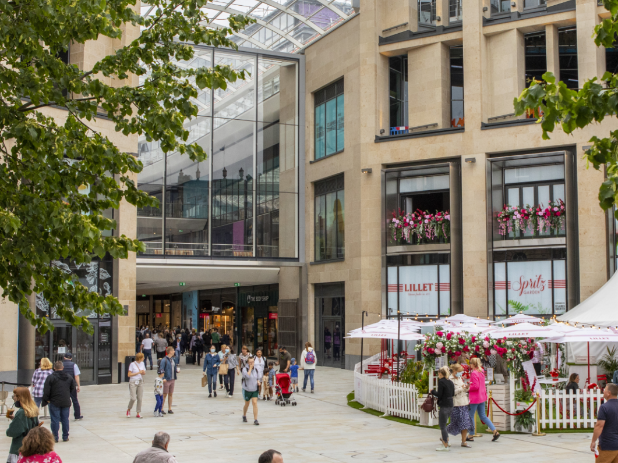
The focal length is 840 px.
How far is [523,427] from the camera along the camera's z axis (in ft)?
59.0

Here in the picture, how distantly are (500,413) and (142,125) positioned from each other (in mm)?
12856

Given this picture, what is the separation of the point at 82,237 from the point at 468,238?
2691 centimetres

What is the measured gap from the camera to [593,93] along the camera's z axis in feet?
17.8

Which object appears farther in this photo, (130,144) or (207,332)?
(207,332)

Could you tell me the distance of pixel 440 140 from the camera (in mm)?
34694

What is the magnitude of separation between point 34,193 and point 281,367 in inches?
685

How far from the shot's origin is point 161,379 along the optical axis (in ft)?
72.0

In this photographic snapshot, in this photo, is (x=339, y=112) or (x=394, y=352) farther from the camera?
(x=339, y=112)

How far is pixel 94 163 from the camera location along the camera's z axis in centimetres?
865

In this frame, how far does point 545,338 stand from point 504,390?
2.17 m

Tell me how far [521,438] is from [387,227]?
1961cm

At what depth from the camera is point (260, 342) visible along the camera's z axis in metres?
45.2

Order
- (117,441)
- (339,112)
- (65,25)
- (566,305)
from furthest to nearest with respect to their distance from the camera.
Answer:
(339,112)
(566,305)
(117,441)
(65,25)

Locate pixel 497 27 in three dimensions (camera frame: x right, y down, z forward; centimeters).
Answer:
(766, -835, 3356)

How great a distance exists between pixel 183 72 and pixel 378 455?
8861 millimetres

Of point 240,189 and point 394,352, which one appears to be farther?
point 240,189

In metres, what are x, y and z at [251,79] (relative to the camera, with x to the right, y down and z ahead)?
(-2.74, -7.42, 41.34)

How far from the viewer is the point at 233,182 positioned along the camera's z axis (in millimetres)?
40691

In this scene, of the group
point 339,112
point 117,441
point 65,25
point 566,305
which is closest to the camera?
point 65,25

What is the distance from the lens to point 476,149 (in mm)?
33706

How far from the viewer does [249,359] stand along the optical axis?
21.5m

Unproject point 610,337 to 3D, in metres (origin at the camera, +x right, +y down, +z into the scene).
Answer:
(7.04, 2.50, 19.10)
